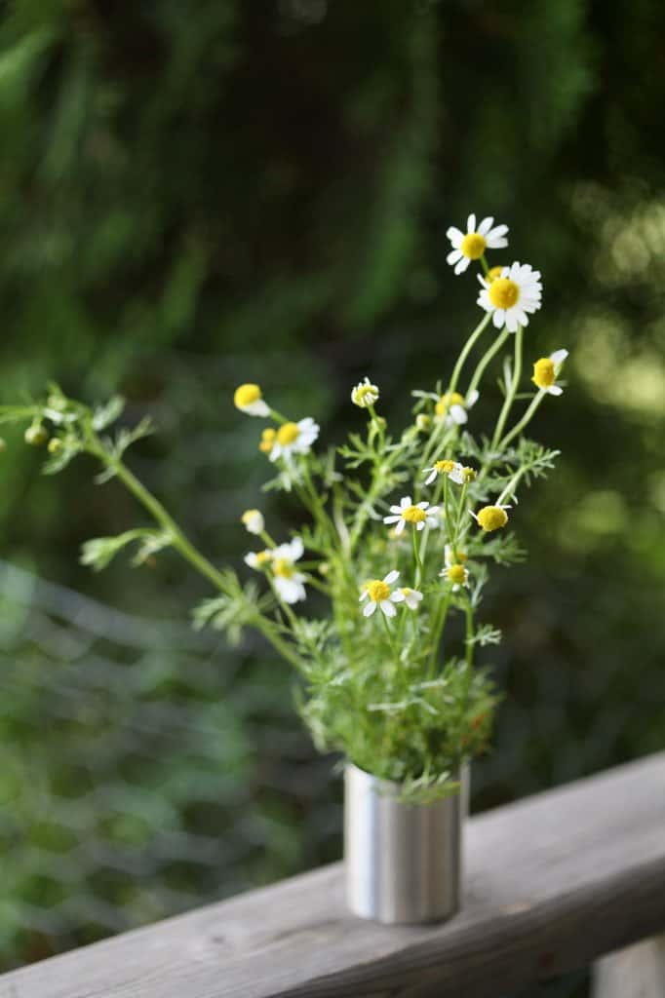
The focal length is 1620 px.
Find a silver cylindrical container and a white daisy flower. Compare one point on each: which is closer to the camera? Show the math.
Silver cylindrical container: at (401, 851), depth ≈ 70.6 cm
White daisy flower: at (511, 295), depth ≈ 58.3 cm
Comparison: 58.3 < 70.6
Answer: white daisy flower
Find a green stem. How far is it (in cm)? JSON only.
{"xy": [509, 389], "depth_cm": 62.3}
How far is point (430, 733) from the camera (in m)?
0.69
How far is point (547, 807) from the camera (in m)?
0.85
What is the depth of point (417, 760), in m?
0.70
